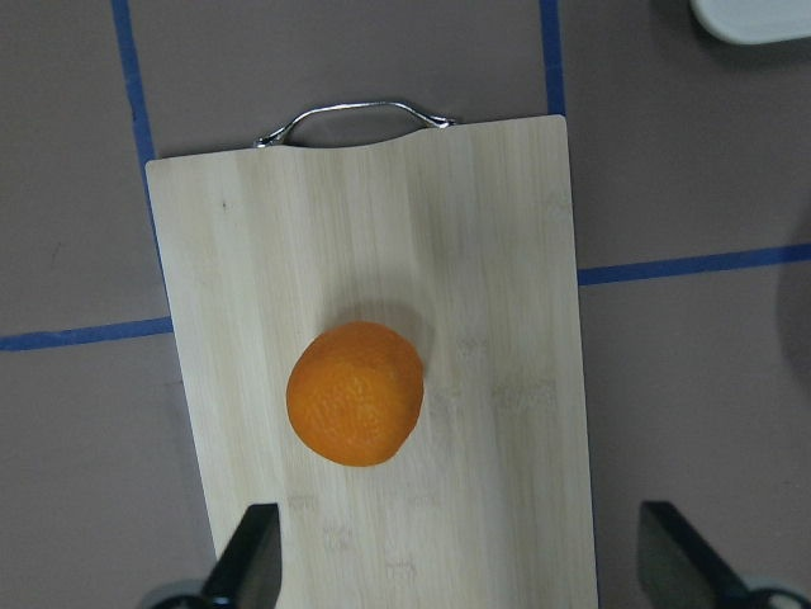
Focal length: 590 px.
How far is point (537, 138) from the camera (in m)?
0.331
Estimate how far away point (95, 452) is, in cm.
38.3
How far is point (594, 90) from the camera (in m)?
0.331
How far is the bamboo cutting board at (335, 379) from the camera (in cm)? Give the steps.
Physical span ≈ 24.3 cm
Endpoints: (187, 390), (581, 361)
Apparent span = sqrt((581 - 187)^2 + (390 - 361)^2) = 395 px
Distance from the camera = focal length * physical span / apparent span = 590 * 24.3 / 395 = 36.3 cm
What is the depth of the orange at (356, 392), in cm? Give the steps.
Physical span ≈ 7.3 cm
Endpoints: (317, 452), (396, 333)
Apparent span = sqrt((396 - 317)^2 + (452 - 333)^2) = 143 px
Distance from the camera = focal length * physical span / apparent span = 590 * 7.3 / 143 = 30.1 cm
